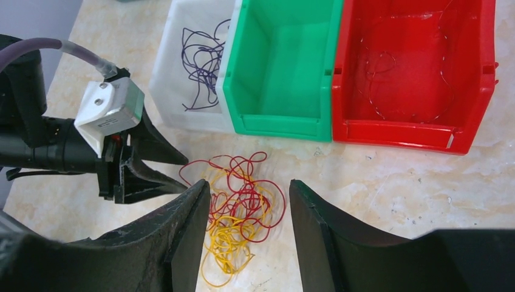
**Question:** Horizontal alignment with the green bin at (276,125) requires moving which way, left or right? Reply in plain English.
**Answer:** To line up with the green bin at (276,125), the gripper must shift right.

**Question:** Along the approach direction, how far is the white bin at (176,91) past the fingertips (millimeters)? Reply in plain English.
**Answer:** The forward distance from the fingertips along the tool axis to the white bin at (176,91) is 231 millimeters.

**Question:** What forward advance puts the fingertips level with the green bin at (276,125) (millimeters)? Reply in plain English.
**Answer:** For the fingertips to be even with the green bin at (276,125), the arm must advance 137 millimeters.

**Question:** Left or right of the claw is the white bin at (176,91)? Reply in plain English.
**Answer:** Horizontally, the white bin at (176,91) is offset from the gripper to the left.

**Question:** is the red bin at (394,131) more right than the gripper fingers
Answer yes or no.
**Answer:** yes

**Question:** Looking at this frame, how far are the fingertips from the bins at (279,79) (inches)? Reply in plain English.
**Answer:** Measured from the fingertips, the bins at (279,79) is 9.6 inches away.

